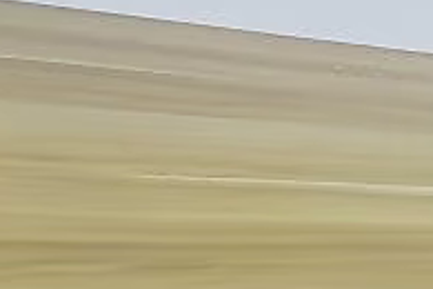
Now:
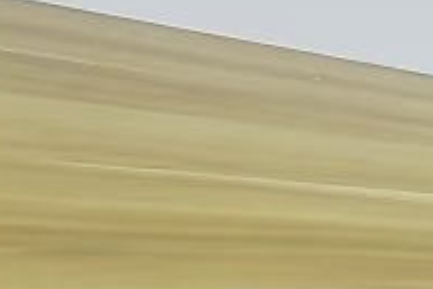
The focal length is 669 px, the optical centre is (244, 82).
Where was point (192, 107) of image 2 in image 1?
[256, 111]
